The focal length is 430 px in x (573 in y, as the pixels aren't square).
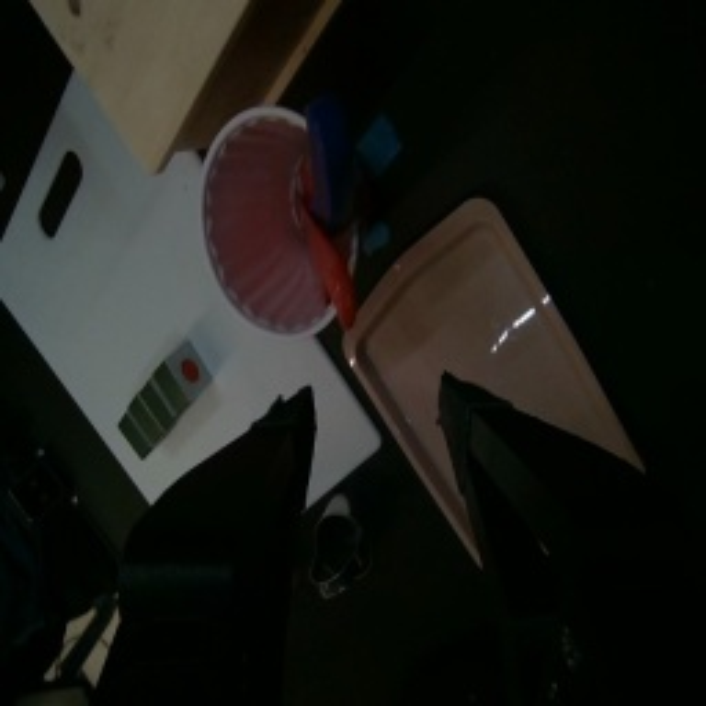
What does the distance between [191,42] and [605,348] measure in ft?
1.00

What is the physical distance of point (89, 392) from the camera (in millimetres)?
489

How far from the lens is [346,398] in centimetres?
39.1

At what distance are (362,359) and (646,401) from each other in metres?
0.22

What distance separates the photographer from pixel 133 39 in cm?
23.5

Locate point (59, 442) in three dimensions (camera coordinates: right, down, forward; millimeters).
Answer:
(-373, 84, 537)

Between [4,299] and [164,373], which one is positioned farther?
[4,299]

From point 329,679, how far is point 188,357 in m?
0.34

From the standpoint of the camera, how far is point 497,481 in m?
0.10

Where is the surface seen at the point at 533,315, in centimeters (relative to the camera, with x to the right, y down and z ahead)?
(13.1, -2.1, 31.7)

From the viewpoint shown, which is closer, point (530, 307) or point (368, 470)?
point (530, 307)

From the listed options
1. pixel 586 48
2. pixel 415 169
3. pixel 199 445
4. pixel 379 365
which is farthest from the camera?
pixel 199 445

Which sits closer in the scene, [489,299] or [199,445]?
[489,299]

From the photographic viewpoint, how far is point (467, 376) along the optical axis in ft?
1.14

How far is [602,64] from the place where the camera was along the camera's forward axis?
26.0 cm

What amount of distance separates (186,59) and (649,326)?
320mm

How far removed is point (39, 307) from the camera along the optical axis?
469 millimetres

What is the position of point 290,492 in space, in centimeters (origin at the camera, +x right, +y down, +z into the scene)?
(-1.8, 2.8, 11.6)

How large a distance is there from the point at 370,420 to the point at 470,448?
0.27 m

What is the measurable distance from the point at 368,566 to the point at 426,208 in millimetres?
267

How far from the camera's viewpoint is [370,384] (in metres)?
0.37

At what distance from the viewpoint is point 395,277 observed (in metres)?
0.34

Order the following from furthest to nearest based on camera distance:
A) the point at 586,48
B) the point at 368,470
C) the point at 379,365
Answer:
the point at 368,470 → the point at 379,365 → the point at 586,48
